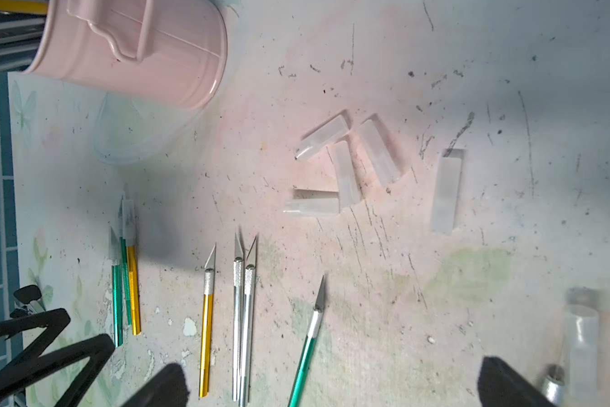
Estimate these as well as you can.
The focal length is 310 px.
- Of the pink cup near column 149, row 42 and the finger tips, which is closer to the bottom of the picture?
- The finger tips.
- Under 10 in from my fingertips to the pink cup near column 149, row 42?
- Yes.
